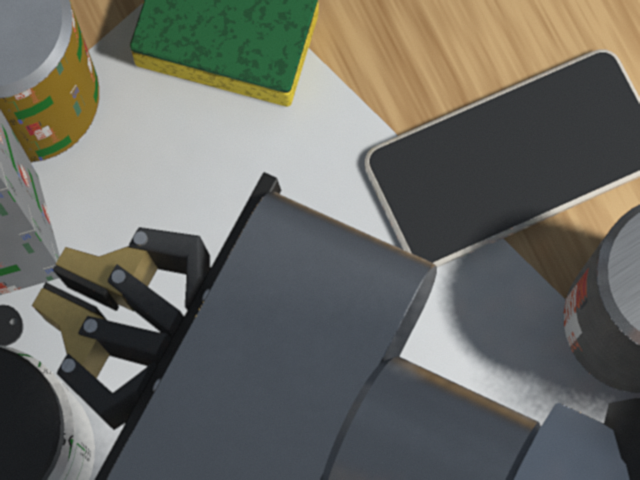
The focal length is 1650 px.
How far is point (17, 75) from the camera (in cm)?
75.0
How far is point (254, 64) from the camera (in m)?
0.838
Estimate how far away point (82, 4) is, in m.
0.877
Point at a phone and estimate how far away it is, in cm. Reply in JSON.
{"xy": [510, 159], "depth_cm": 84.8}
